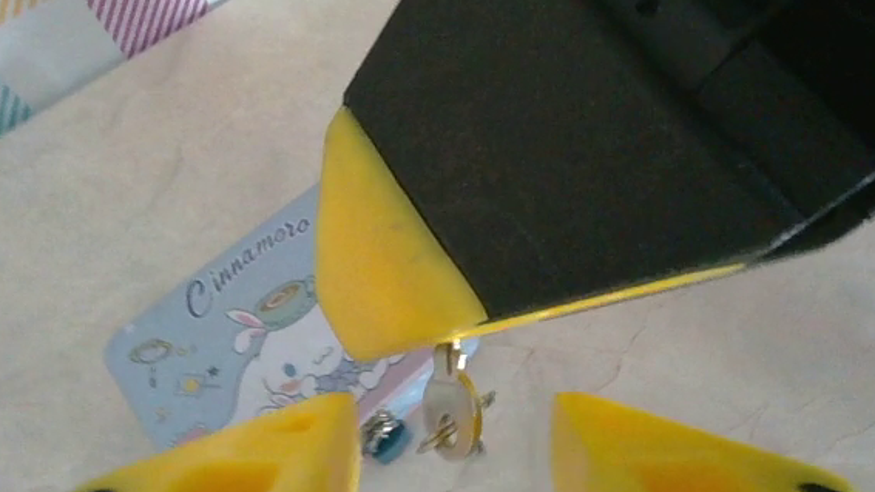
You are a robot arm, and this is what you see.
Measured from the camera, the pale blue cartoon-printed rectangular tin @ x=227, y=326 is 33 cm away.
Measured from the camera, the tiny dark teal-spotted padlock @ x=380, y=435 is 33 cm away.
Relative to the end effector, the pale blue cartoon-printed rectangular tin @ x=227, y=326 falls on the left.
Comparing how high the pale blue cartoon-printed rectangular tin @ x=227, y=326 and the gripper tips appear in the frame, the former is higher.
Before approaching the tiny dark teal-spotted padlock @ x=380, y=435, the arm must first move 4 cm left and 19 cm down.
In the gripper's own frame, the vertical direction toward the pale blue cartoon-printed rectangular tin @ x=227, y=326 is down.
